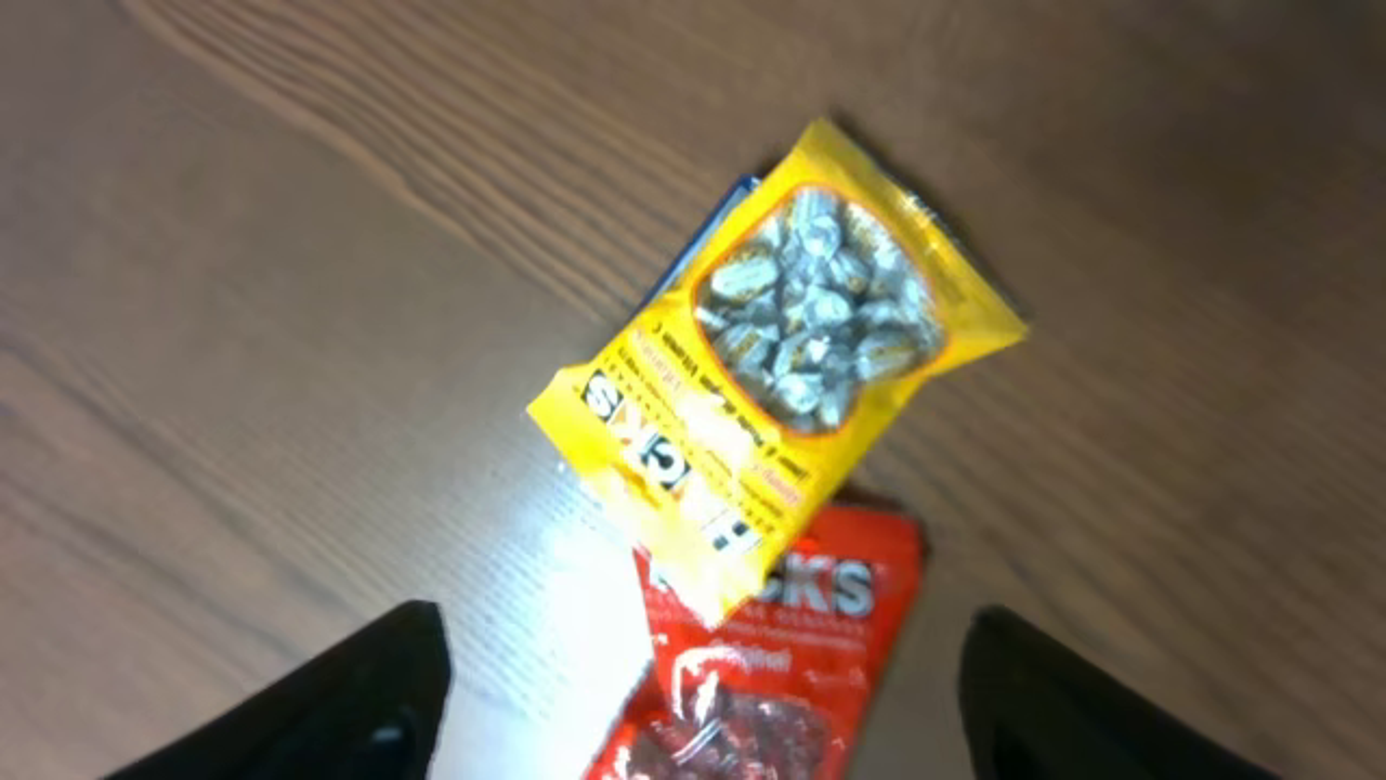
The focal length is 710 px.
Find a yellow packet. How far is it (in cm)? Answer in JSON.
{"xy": [830, 304], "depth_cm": 24.8}
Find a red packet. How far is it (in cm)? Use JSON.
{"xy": [748, 703], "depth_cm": 26.8}
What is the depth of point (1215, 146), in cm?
25.4
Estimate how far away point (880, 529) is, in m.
0.281
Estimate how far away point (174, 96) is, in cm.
33.8
